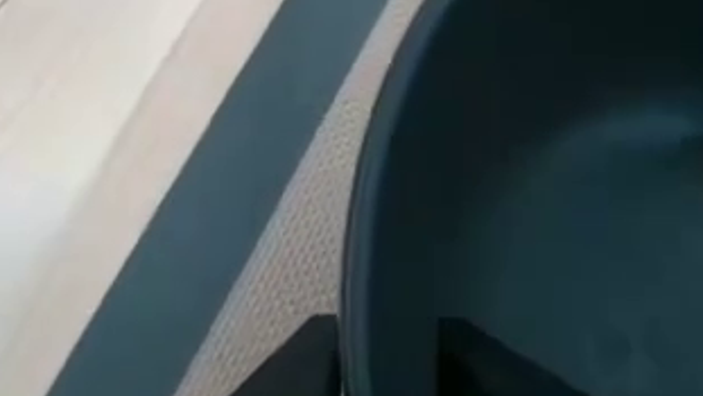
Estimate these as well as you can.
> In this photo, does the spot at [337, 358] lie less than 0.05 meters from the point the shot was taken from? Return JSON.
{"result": false}
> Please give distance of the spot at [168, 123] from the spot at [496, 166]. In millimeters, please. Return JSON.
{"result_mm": 77}
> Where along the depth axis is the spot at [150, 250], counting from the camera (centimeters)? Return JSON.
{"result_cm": 15.9}
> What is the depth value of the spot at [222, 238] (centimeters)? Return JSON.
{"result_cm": 16.1}
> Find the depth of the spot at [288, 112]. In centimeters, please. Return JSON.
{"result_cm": 17.4}
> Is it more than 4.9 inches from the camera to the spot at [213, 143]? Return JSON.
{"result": true}
